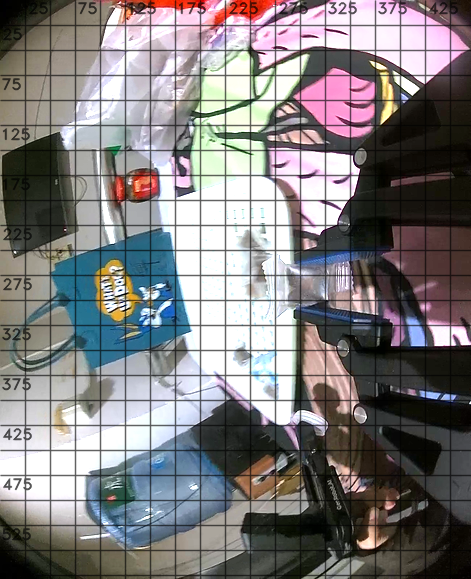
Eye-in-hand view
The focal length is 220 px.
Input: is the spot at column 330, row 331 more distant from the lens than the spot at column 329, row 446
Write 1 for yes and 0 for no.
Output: 0
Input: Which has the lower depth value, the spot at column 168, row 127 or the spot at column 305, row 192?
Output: spot at column 305, row 192
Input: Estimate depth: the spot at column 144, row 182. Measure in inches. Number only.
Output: 16.9
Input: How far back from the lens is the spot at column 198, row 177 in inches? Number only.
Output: 12.1
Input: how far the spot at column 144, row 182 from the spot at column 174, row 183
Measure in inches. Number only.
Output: 4.9
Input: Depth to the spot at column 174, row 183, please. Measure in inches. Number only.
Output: 14.5
